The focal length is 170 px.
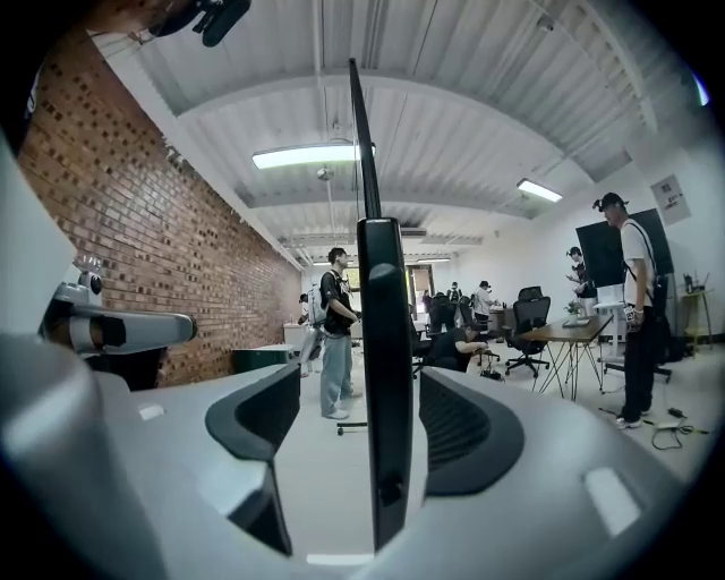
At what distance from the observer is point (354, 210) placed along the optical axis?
8.577 ft

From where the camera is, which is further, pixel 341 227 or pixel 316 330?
pixel 341 227

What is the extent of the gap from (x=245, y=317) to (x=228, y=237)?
96.5 cm

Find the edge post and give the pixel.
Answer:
(385, 364)

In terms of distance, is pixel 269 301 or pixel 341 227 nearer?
pixel 269 301

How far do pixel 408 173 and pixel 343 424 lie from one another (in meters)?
2.67

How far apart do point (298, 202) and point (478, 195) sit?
2706mm

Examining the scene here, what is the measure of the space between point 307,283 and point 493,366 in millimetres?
3842

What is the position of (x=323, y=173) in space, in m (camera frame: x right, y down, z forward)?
(-0.361, -1.060, 1.429)

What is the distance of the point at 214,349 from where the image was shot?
4.084 ft

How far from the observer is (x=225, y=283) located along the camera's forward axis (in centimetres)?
151.8

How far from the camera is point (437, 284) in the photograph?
12.143ft

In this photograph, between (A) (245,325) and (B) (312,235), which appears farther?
(B) (312,235)

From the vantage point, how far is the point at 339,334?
1388mm

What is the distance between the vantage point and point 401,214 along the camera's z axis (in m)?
2.79

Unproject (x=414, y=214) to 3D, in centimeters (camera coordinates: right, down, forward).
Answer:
(91.4, -124.8, 279.4)

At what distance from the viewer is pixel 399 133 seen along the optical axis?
4.249 feet

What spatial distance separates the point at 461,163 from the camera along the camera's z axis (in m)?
1.63
